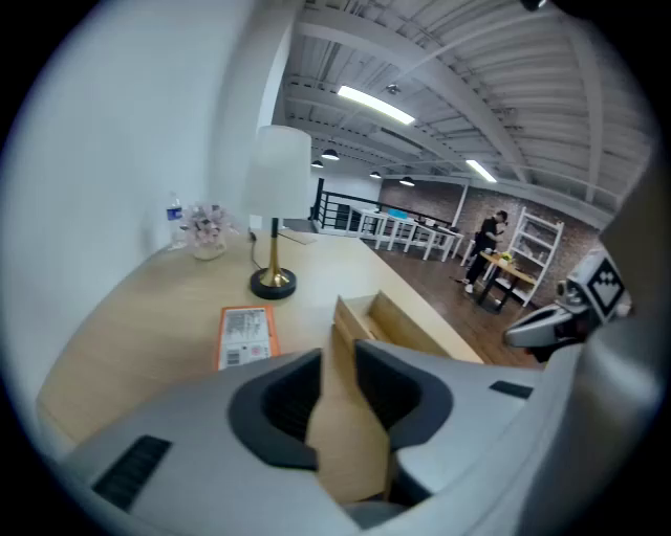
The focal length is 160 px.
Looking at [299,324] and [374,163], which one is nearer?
[299,324]

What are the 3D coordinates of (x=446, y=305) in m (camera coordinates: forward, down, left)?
(1.991, 0.548, -1.583)

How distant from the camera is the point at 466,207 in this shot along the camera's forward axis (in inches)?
158.99

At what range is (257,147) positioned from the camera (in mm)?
231

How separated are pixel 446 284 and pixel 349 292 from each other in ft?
9.63

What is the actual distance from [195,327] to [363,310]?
36.4cm

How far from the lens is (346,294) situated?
0.46m

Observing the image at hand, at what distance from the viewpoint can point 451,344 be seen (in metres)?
0.33

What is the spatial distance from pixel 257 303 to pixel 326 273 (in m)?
0.26

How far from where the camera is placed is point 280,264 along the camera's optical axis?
0.53m

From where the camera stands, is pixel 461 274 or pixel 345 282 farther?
pixel 461 274

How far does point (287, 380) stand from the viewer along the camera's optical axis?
2.70 inches

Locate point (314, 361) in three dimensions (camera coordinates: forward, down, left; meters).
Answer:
(0.092, 0.060, 0.014)

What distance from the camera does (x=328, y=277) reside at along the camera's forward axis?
52.2cm

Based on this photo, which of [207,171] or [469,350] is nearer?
[469,350]

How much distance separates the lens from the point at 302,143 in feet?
0.84

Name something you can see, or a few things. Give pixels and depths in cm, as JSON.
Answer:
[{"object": "orange tissue pack", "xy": [247, 334], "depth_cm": 19.7}, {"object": "long open wooden container", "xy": [387, 319], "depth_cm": 33.9}]

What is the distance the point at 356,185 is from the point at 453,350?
5.94m
